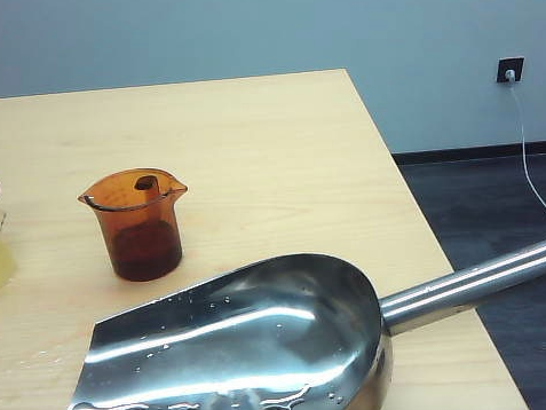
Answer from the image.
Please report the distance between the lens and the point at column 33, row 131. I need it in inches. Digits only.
25.3
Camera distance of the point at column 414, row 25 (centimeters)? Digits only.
190.2
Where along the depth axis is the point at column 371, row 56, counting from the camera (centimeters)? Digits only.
194.6
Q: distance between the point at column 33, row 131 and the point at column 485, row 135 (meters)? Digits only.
1.979
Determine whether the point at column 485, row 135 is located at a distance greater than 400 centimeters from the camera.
No
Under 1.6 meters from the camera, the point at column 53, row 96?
Yes
